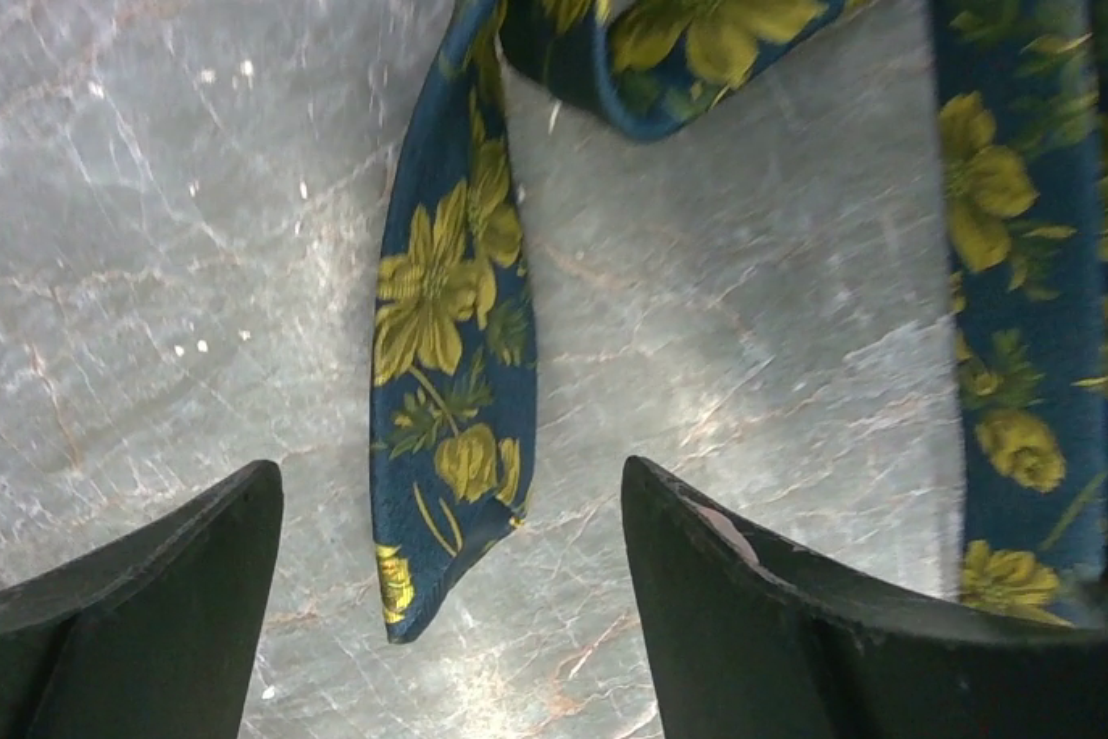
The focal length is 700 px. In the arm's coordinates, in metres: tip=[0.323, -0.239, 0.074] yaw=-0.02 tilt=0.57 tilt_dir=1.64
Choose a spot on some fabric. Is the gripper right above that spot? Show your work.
Fabric: pixel (649, 63)
Going straight down, the gripper lands at: (452, 448)
Error right in the image ~ 0.045 m
Error up in the image ~ 0.086 m
Image right, in the arm's axes = (cos(yaw), sin(yaw)) = (cos(-0.02), sin(-0.02)) = (1.000, -0.020)
Image up, in the arm's axes = (-sin(yaw), cos(yaw)) = (0.020, 1.000)
Move = error right * image right + error up * image up = 0.045 * (1.000, -0.020) + 0.086 * (0.020, 1.000) = (0.047, 0.085) m
New position = tip + move = (0.323, -0.239) + (0.047, 0.085) = (0.370, -0.154) m
Distance to move = sqrt(0.047**2 + 0.085**2) = 0.097 m
Lined up (within 0.02 m)? 0.097 >= 0.02, so no
